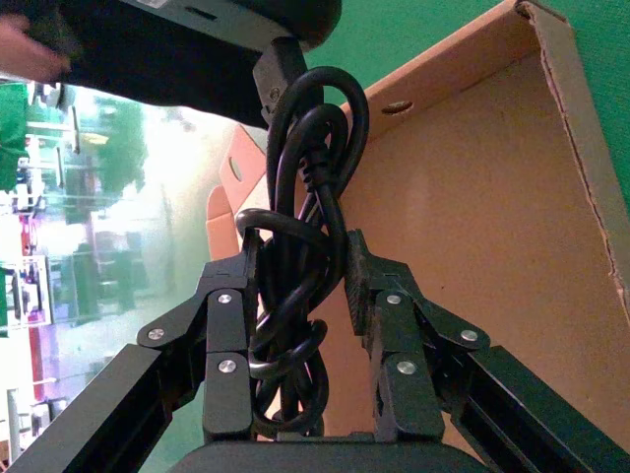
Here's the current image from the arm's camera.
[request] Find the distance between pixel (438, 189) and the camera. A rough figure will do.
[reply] Pixel (438, 189) has a depth from the camera of 27 centimeters.
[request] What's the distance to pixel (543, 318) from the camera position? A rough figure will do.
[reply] The depth of pixel (543, 318) is 23 centimeters.
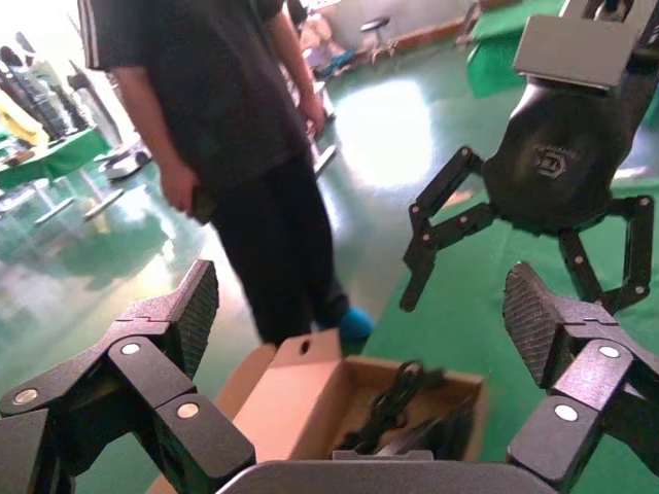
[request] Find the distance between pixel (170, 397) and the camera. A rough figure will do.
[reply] Pixel (170, 397) has a depth from the camera of 9 centimeters.
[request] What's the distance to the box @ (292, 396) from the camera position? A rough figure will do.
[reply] The depth of the box @ (292, 396) is 57 centimeters.
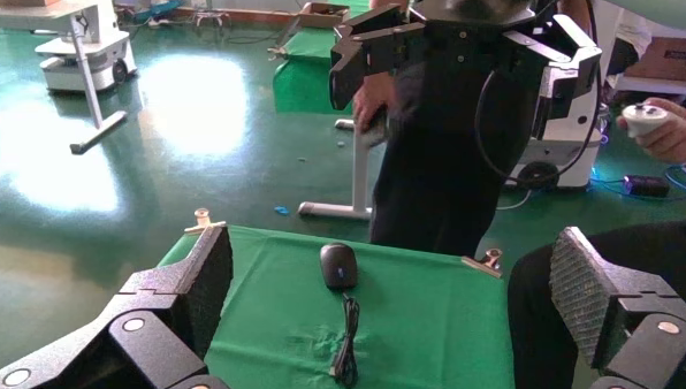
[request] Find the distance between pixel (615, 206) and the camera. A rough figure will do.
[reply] Pixel (615, 206) has a depth from the camera of 238 centimeters.
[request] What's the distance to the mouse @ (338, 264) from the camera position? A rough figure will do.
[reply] The depth of the mouse @ (338, 264) is 82 centimeters.
